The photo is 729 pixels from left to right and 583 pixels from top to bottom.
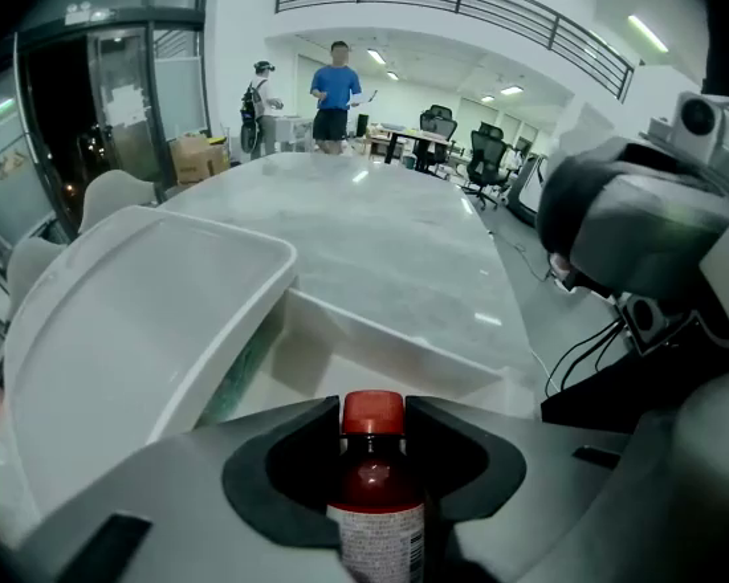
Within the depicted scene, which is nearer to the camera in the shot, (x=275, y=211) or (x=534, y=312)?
(x=275, y=211)

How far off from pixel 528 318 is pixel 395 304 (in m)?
1.801

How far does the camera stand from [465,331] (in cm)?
19.9

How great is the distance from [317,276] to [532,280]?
238.4 cm

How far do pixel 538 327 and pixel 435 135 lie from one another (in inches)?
85.02

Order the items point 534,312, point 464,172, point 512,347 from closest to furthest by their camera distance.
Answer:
point 512,347 < point 534,312 < point 464,172

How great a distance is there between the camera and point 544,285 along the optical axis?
5.652ft

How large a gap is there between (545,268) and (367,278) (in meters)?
2.821

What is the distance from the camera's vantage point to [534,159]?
7.405 feet

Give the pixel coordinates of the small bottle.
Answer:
(375, 526)

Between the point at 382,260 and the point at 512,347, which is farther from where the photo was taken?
the point at 382,260

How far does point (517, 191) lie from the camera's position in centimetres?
274.0

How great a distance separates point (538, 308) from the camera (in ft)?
4.880

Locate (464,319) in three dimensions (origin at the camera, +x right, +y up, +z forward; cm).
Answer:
(11.4, -3.2, 21.0)

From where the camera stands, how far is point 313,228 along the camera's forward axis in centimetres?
29.7

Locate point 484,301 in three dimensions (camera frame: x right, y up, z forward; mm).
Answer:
(155, -12, 235)

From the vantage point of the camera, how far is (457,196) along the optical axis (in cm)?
51.1

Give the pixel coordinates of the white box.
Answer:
(382,346)

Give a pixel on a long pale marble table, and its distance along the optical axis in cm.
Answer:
(395, 221), 34.3 cm

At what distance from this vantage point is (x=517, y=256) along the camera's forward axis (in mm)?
2001
